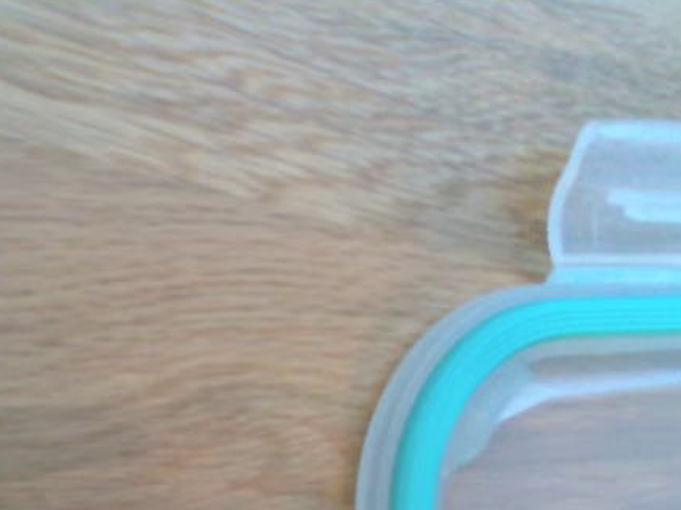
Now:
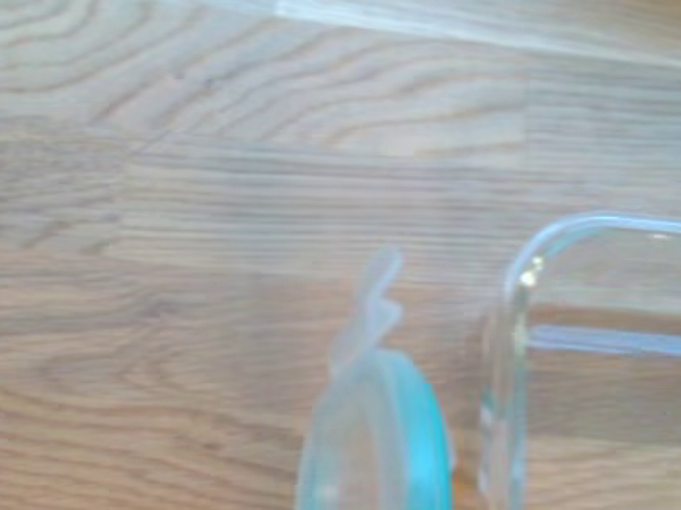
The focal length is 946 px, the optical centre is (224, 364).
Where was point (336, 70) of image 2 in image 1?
out of view
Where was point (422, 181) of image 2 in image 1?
out of view
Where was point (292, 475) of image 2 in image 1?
out of view
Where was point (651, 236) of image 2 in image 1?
out of view
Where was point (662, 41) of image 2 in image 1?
out of view
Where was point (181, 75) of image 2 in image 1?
out of view
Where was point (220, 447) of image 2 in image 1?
out of view
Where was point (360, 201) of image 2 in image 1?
out of view
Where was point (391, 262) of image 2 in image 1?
out of view
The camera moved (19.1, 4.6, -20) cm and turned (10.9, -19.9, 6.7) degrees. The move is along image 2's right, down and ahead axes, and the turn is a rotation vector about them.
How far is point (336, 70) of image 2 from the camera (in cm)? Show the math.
Same point in image 1: out of view, so can't triangulate
Depth ~ 36.4 cm
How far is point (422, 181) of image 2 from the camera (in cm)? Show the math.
Same point in image 1: out of view, so can't triangulate
Depth ~ 36.0 cm
